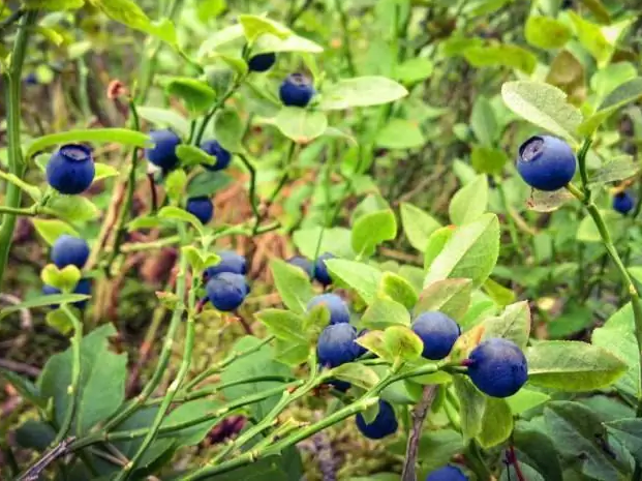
The actual length of the green leaf located at column 90, row 138 is close to 1.8 cm.
In the real scene, the berry on stem located at column 546, row 162 and the blueberry located at column 497, row 367 are separated by 2.9 cm, point to point.
